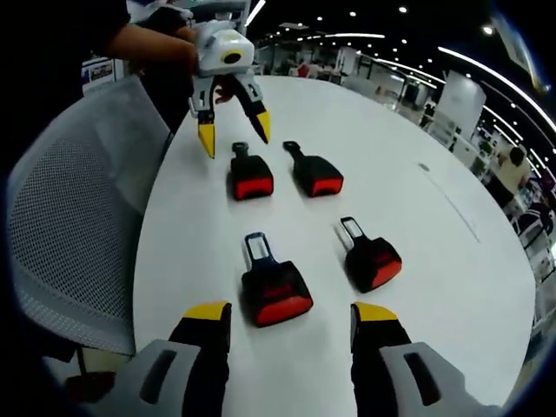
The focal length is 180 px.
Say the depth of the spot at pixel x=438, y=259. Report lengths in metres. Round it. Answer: ~0.20 m
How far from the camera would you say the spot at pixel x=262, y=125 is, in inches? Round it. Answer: ~9 in
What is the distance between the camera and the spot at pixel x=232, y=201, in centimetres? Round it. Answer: ~23 cm
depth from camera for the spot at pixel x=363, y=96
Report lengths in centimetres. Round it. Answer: ~107 cm
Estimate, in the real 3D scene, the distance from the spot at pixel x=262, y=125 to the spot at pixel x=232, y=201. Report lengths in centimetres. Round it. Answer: ~12 cm
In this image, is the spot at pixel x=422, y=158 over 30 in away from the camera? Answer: nope
